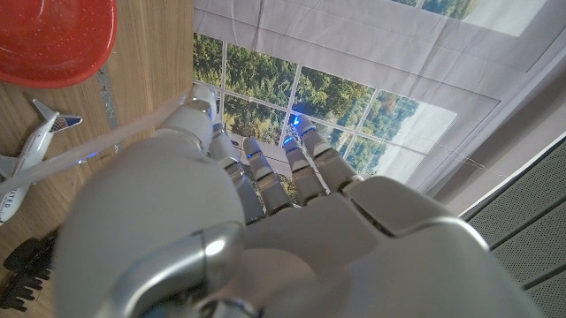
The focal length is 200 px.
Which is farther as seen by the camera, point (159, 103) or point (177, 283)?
point (159, 103)

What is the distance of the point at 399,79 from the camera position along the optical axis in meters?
0.457

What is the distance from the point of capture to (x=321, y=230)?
6.8 centimetres

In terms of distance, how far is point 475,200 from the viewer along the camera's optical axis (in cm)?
55.1

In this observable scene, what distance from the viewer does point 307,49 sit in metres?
0.465

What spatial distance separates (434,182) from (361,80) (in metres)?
0.357

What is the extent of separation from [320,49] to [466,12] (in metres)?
0.273

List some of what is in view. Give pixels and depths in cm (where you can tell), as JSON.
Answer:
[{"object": "clear pipette", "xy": [105, 145]}, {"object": "bowl", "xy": [53, 40], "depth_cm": 22.6}]

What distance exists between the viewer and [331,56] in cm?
46.2

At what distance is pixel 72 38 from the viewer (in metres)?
0.235

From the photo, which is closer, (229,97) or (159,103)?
(159,103)

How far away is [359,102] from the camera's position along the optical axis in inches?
19.72

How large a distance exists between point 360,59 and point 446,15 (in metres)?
0.160

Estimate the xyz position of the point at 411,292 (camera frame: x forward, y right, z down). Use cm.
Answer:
(4.7, 3.2, 2.9)

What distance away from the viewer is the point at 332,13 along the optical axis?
0.421 metres

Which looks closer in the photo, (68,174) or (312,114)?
(68,174)

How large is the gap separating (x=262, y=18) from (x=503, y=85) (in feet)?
1.765

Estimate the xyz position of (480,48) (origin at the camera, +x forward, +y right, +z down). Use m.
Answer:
(0.397, 0.406, -0.213)
